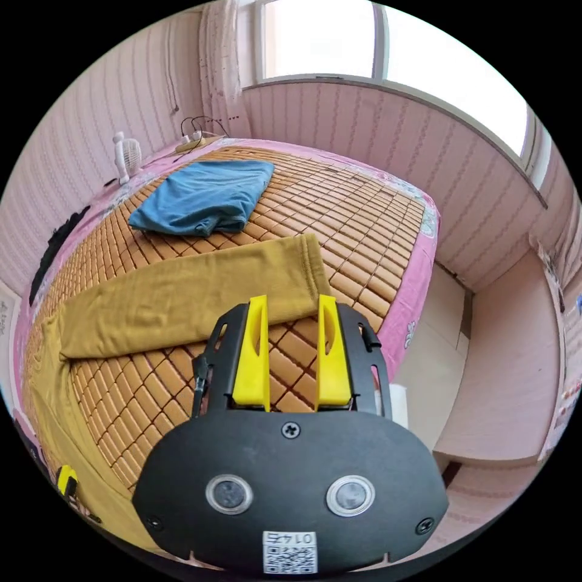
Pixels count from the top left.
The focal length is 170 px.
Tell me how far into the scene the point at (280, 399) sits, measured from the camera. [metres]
It's roughly 0.153 metres from the lens.
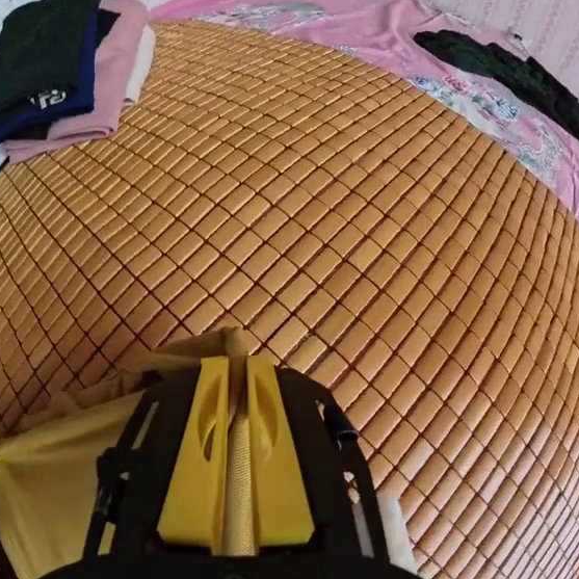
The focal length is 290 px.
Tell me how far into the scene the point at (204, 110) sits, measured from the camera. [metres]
It's roughly 0.416 metres from the lens.
